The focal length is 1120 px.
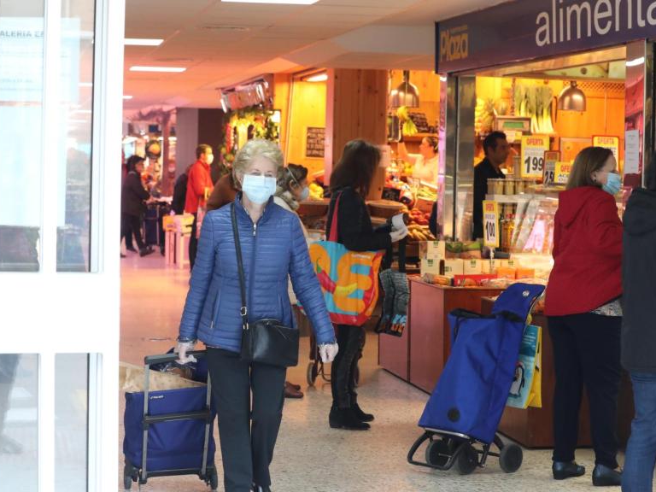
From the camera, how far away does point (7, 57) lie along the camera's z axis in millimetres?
2961

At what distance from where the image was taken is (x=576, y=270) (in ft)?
17.6

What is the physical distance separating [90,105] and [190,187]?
12700 mm

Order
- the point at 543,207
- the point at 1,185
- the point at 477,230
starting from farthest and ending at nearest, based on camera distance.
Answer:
the point at 477,230 > the point at 543,207 > the point at 1,185

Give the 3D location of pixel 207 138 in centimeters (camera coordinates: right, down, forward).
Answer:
(-282, -251, 2623)

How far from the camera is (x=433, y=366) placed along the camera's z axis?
756 centimetres

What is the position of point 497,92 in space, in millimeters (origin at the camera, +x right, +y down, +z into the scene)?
(1857, -1680, 12205)

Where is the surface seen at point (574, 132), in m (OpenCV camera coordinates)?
(2.73, -1.25, 12.31)

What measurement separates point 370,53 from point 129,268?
24.9ft

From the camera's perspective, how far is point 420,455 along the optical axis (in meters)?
6.04

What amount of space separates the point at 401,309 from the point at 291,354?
8.78ft

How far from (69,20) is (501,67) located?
601cm

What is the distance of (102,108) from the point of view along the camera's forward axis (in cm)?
300

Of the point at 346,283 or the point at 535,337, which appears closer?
the point at 535,337

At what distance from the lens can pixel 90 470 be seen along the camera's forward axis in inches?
121

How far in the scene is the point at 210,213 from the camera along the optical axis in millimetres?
4557

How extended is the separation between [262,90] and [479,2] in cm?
735

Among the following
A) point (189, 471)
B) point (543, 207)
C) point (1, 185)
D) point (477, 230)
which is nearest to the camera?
point (1, 185)

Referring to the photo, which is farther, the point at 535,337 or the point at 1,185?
the point at 535,337

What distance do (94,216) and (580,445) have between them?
3.92 m

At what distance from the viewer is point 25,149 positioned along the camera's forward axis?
2995mm

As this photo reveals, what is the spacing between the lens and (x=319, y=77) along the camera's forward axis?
14516mm
